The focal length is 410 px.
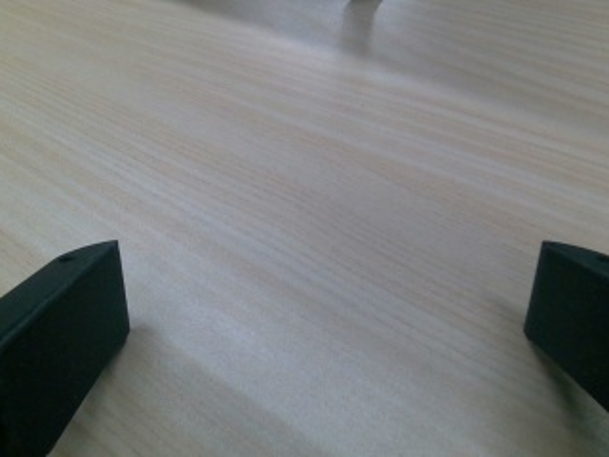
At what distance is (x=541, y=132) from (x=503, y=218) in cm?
6.9

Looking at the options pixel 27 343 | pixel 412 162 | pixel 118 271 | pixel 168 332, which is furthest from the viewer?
pixel 412 162

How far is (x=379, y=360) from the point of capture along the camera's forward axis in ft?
0.417

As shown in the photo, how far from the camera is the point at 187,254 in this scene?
0.150 metres

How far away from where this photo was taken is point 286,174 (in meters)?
0.180

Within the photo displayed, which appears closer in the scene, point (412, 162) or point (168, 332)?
point (168, 332)

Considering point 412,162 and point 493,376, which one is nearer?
point 493,376

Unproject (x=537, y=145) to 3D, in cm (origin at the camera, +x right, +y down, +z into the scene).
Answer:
(11.1, -4.0, 20.1)

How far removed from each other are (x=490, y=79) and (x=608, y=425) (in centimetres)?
19.2

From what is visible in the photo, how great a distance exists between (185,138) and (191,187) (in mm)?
35

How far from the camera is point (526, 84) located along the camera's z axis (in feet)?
0.779

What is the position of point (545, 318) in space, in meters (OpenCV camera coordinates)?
(0.055, 0.021, 0.097)

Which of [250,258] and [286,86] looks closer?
[250,258]

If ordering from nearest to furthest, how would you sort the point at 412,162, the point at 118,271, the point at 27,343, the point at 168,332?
the point at 27,343, the point at 118,271, the point at 168,332, the point at 412,162

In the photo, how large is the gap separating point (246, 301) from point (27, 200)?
103 millimetres

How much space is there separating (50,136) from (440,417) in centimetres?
20.0

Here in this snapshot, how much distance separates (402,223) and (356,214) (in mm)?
18

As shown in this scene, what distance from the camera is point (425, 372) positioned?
126 mm

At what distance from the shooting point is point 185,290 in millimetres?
140

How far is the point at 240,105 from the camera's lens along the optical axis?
0.212 m

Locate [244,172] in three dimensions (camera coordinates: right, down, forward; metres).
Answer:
(-0.026, -0.024, 0.180)

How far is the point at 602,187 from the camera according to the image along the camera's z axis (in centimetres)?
18.4

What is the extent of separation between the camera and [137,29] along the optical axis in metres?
0.263
